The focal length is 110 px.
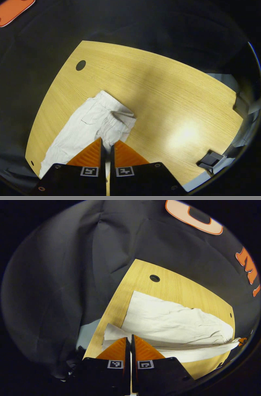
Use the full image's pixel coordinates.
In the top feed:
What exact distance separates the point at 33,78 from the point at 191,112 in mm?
615

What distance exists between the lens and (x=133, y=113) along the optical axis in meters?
0.277

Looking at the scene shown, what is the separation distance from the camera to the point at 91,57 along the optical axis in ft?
1.303

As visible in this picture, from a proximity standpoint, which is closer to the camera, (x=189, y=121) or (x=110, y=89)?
(x=189, y=121)

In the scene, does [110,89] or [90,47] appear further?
[90,47]

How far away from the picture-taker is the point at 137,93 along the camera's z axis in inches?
11.54

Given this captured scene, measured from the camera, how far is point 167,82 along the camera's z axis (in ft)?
0.919

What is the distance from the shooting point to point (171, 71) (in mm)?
287

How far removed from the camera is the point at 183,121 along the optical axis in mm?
236

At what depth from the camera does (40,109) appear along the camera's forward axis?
15.64 inches

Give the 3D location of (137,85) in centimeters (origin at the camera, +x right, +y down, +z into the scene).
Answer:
(2.2, -3.9, 30.0)

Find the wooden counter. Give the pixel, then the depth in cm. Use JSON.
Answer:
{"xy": [157, 82], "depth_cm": 28.9}

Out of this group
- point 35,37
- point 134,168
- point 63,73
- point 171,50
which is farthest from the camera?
point 171,50

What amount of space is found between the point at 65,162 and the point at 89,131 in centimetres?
19.1

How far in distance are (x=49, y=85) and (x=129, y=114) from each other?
45.9 cm

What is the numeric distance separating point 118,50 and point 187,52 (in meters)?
0.631

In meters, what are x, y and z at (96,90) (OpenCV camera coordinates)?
(-0.112, -0.027, 0.331)

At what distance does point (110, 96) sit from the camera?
28.9 cm
